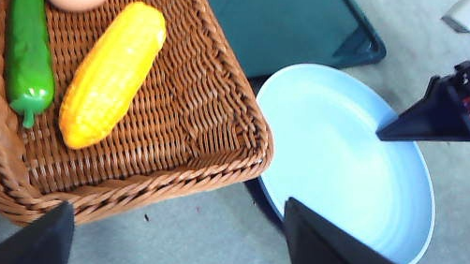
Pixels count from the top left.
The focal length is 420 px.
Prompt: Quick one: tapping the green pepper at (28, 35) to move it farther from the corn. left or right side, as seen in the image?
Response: right

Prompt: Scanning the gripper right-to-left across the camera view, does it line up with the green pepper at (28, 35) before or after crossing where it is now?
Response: after

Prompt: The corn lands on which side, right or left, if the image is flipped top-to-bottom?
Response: left

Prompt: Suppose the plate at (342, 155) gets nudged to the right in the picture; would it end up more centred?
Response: no

